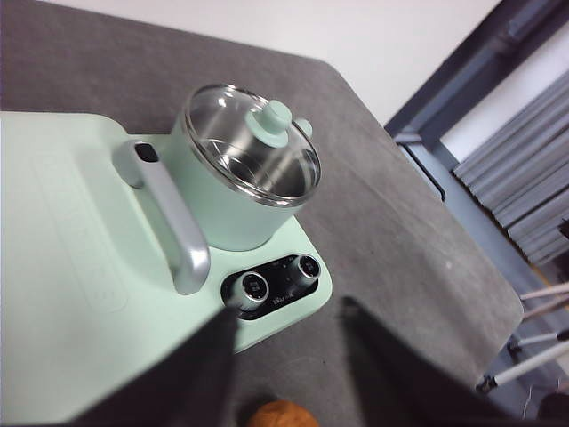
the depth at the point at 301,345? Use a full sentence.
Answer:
Relative to the camera, the point at 301,345 sits at a depth of 47.2 cm.
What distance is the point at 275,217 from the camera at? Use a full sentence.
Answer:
The distance from the camera to the point at 275,217 is 39.6 cm.
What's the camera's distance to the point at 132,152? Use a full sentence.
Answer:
The z-distance from the camera to the point at 132,152 is 33.4 cm.
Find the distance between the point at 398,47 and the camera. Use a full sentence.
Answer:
Seen from the camera, the point at 398,47 lies at a depth of 126.5 cm.
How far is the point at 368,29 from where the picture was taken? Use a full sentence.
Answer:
The point at 368,29 is at a depth of 110.5 cm.
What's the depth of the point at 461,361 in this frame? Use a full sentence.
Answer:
Along the camera's viewing axis, the point at 461,361 is 62.5 cm out.
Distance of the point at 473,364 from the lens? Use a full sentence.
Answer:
The camera sees the point at 473,364 at a depth of 63.9 cm.
